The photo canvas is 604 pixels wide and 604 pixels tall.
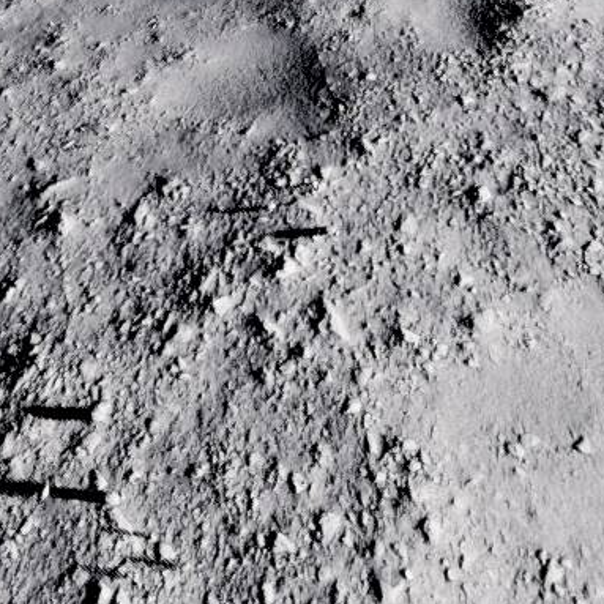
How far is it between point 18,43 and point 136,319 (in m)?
2.35

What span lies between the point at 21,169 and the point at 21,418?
52.5 inches

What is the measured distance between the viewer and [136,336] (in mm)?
1894

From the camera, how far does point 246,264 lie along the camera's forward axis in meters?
2.04

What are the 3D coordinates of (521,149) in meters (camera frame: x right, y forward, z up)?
(0.98, 2.28, 0.69)

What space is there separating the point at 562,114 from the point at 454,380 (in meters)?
1.51

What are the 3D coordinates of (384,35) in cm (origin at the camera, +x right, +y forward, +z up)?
(46, 281, 151)

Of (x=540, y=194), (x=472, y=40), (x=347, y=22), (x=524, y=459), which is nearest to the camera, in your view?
(x=524, y=459)

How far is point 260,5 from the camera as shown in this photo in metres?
3.08

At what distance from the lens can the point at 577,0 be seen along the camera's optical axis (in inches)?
113

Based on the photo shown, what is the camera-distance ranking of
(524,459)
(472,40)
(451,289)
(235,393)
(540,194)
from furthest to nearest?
1. (472,40)
2. (540,194)
3. (451,289)
4. (235,393)
5. (524,459)

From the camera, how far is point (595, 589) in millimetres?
1410

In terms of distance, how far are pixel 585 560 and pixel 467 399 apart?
0.52m

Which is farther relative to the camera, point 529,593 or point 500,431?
point 500,431

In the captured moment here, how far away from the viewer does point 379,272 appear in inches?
77.7

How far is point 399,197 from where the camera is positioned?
7.10 ft

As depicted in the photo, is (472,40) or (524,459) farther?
(472,40)

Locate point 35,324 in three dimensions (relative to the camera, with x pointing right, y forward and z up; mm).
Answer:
(-1051, 1955, -82)

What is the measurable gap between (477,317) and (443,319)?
118mm

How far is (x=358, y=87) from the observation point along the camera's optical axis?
2.58m

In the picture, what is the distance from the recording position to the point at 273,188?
2.25m

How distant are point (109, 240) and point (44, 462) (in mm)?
937

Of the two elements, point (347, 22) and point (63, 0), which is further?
point (63, 0)
